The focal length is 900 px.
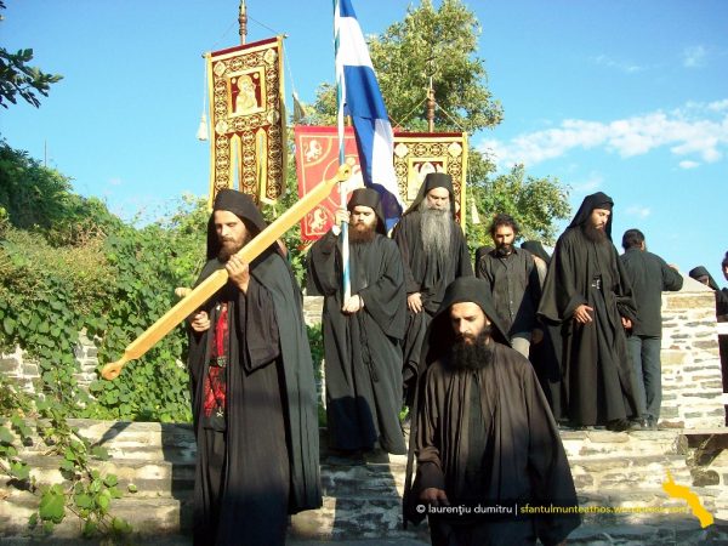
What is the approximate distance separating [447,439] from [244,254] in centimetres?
161

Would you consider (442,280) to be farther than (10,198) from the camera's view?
No

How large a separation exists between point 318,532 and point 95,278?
453 cm

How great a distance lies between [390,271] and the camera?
7.49 m

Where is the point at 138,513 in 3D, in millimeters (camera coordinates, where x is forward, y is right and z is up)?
(6203, -1548, -1657)

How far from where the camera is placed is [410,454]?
471 cm

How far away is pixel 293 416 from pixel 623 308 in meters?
4.22

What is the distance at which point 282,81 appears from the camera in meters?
11.7

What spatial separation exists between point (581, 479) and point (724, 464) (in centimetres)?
459

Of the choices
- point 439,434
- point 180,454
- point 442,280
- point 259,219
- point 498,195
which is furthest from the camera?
point 498,195

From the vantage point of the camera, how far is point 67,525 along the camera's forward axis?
6199 millimetres

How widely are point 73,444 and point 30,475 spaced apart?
0.36 metres

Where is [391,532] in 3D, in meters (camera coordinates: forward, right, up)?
(6.54, 0.20, -1.88)

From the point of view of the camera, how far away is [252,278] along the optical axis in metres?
5.49

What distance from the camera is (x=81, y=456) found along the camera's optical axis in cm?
657

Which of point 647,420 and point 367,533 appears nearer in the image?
point 367,533

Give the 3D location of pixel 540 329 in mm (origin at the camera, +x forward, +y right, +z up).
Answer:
(8844, 1732, -553)

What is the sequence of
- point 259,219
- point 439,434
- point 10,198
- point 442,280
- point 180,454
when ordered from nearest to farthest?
point 439,434
point 259,219
point 180,454
point 442,280
point 10,198

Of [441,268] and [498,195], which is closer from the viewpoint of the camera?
[441,268]

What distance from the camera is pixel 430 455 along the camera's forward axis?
4555 millimetres

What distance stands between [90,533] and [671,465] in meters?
4.71

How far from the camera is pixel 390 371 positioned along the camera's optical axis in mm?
7246

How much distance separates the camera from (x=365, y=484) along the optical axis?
22.4ft
